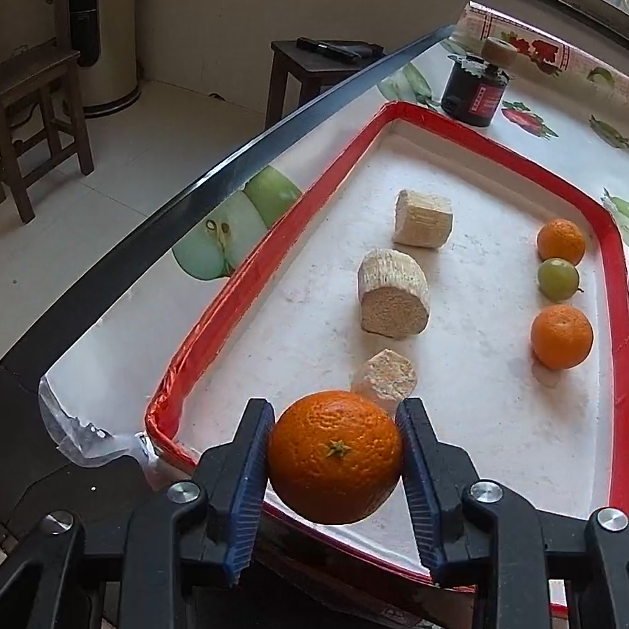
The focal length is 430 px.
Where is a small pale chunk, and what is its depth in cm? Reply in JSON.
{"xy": [422, 218], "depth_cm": 23.4}
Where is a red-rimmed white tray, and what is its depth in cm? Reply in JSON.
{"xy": [278, 334], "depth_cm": 19.7}
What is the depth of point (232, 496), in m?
0.078
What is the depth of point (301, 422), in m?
0.103
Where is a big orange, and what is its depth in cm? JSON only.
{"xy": [333, 445], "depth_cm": 9.7}
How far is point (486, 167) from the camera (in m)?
0.320
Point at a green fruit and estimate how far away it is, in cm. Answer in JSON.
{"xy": [271, 193], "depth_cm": 23.7}
